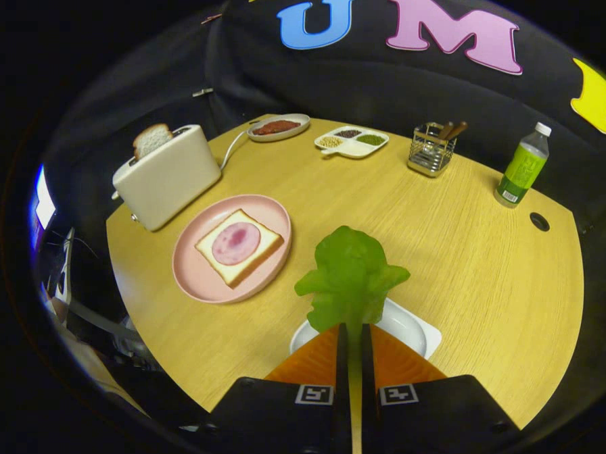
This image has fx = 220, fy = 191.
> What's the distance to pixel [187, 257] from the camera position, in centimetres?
32.7 cm
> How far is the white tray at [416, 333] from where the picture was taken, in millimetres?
196 mm
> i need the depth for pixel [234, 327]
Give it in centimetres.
25.3 cm
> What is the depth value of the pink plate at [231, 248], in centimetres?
29.7 cm
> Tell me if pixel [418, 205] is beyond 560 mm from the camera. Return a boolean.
false
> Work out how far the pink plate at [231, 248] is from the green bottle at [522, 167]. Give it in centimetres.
49.6 cm
